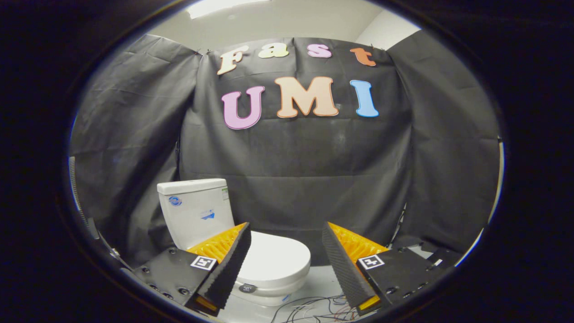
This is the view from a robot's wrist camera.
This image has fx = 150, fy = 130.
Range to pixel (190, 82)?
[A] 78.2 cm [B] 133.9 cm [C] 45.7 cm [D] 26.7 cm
[A]
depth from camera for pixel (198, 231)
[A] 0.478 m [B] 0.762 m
[A]
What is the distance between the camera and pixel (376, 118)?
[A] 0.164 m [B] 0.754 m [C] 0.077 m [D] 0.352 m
[B]
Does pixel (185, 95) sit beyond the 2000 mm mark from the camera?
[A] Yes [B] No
[B]
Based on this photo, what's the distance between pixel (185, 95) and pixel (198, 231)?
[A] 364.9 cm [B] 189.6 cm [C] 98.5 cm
[C]
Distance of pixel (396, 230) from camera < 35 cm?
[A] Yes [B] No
[B]
